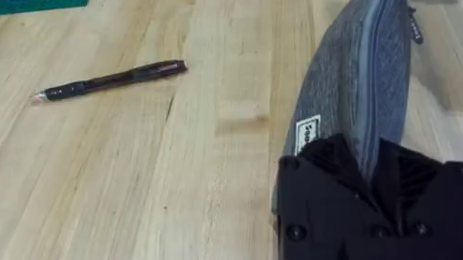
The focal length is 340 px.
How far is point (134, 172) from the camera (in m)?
0.270
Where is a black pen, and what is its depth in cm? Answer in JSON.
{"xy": [154, 71], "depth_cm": 32.4}
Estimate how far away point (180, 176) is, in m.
0.267
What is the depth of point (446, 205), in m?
0.112
